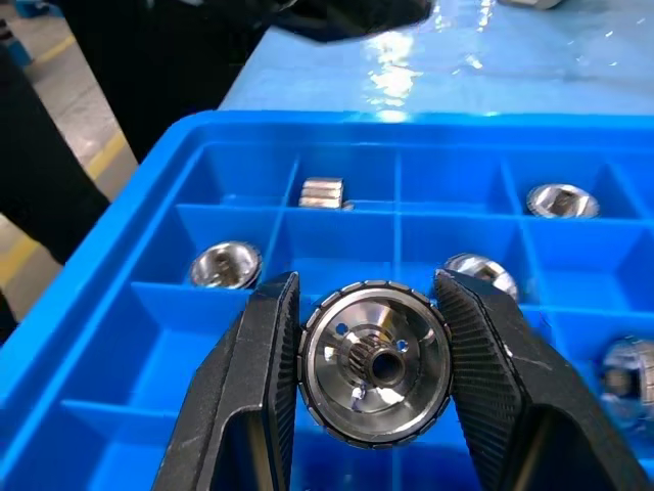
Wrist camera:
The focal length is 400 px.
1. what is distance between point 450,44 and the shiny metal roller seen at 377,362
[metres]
Best guess: 0.402 metres.
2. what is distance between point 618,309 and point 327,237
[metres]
Best guess: 0.126 metres.
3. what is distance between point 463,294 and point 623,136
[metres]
Best guess: 0.150 metres.
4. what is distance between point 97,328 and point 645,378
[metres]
Best guess: 0.180 metres.
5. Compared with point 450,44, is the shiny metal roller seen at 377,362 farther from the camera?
no
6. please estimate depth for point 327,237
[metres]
Close to 0.181 metres.
